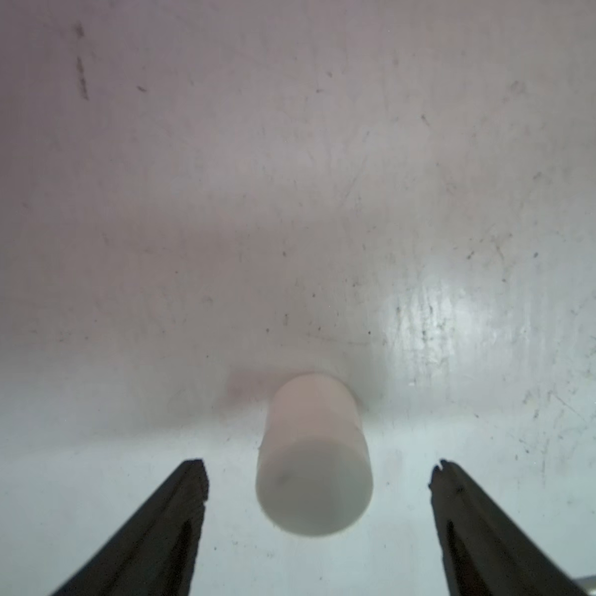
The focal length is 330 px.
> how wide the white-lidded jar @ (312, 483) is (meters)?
0.032 meters
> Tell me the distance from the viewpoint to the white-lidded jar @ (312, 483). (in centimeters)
9.4 centimeters
